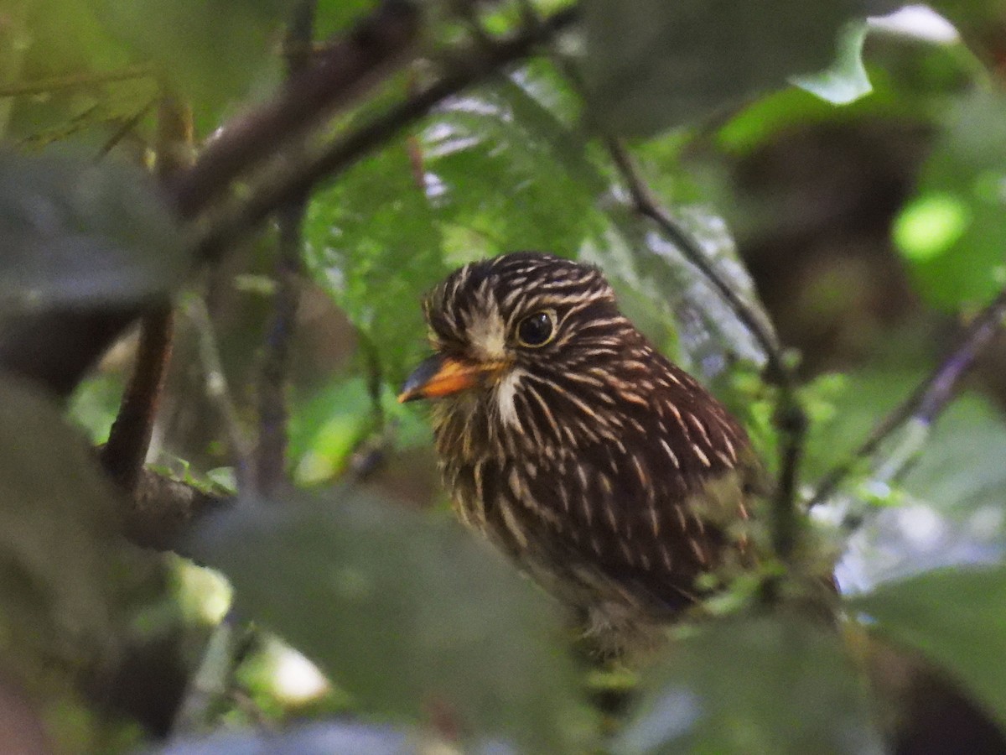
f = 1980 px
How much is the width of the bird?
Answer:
Best guess: 55 millimeters.
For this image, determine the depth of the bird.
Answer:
It's about 412 millimeters away.
